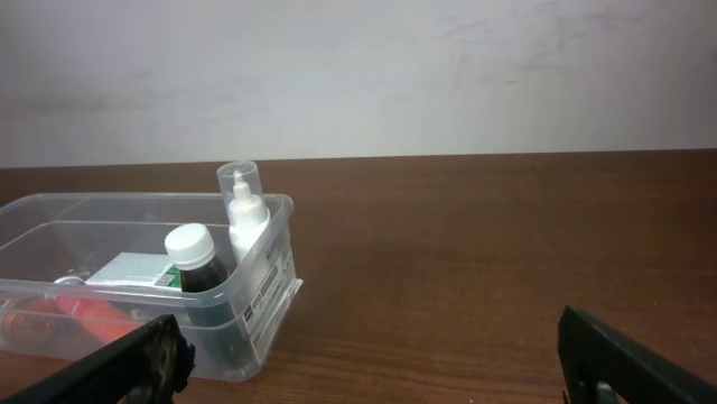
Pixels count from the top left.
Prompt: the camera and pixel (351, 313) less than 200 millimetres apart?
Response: no

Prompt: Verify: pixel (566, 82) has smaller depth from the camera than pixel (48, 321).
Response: no

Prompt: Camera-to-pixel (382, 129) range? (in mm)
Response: around 606 millimetres

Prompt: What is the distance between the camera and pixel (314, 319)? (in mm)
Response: around 326 millimetres

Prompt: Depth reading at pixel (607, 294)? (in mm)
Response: around 312 millimetres

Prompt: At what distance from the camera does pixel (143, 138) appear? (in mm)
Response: around 706 millimetres

